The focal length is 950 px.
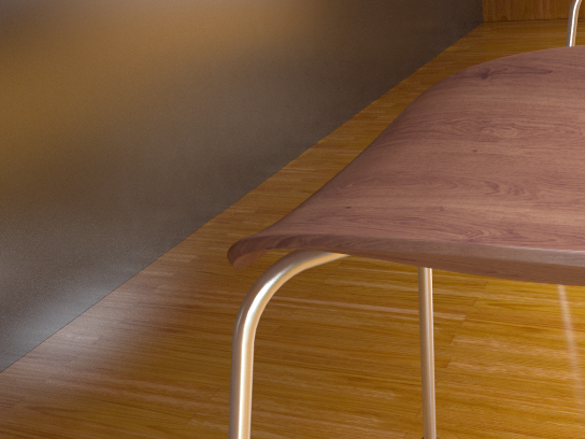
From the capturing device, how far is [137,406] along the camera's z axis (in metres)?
1.09

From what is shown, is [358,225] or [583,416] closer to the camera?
[358,225]

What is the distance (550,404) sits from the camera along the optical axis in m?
1.00

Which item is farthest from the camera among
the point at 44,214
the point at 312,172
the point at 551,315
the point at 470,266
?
the point at 312,172

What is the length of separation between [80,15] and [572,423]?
0.82 m

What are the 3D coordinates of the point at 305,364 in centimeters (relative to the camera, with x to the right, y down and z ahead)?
(2, 17, 113)

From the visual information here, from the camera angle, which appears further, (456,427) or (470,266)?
(456,427)

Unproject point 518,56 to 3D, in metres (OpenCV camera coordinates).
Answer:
(0.17, -0.13, 0.73)

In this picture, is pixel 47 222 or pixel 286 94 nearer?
pixel 47 222

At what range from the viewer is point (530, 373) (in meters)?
1.06

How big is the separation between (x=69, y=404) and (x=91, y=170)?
1.19ft

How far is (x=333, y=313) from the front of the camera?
125cm

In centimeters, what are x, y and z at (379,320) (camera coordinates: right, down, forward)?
(11, 13, 122)

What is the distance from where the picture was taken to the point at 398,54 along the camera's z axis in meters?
2.41

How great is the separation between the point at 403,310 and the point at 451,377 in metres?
0.18

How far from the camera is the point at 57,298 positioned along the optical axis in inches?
50.9

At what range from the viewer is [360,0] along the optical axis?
217 cm

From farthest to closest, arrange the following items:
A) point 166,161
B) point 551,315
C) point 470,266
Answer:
point 166,161, point 551,315, point 470,266

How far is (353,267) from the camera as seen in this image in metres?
1.38

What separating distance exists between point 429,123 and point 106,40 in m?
0.78

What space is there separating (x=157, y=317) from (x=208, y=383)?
206 millimetres

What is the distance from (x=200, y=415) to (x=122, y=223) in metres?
0.44

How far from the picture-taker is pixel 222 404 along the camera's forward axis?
1.07 meters
